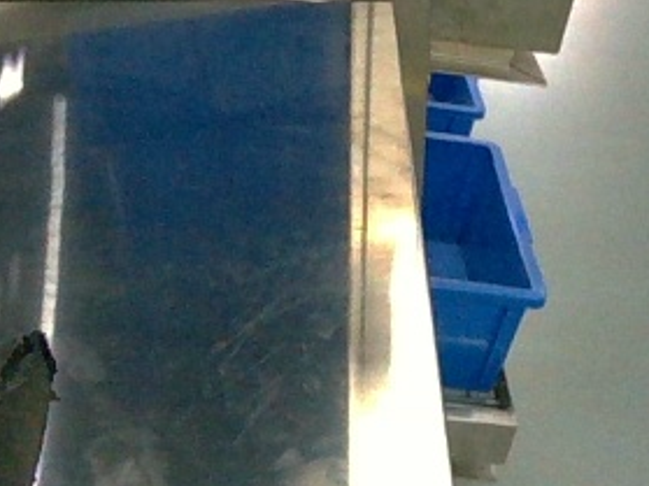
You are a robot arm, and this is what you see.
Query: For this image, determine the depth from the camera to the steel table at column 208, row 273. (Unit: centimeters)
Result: 45.4 cm
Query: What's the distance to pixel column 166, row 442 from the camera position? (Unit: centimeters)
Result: 37.0 cm
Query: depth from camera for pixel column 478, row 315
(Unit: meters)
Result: 1.090 m
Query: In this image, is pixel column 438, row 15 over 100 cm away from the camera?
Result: no
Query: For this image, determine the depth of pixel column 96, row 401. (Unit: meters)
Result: 0.387 m
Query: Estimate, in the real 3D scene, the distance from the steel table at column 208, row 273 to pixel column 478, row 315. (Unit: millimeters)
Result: 681 mm
